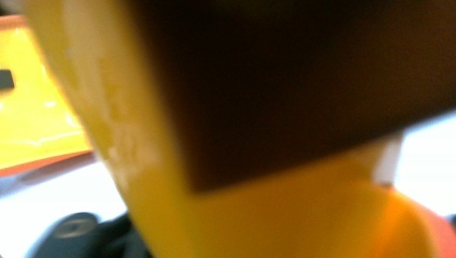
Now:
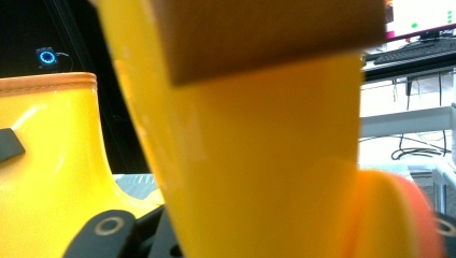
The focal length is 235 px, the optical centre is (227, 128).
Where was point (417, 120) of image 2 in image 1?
out of view
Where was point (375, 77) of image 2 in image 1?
out of view
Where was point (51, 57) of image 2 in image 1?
out of view
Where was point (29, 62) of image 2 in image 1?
out of view
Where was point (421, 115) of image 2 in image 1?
out of view
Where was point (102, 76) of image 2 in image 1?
out of view
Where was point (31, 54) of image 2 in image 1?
out of view
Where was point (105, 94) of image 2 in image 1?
out of view
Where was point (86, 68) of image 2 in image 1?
out of view
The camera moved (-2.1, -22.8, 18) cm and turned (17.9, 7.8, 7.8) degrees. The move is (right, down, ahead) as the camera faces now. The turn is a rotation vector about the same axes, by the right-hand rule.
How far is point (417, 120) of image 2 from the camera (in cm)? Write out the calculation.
Match in image 1: out of view, so can't triangulate
Depth by eye ~ 139.2 cm
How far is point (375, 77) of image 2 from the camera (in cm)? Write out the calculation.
Match in image 1: out of view, so can't triangulate
Depth by eye ~ 80.3 cm
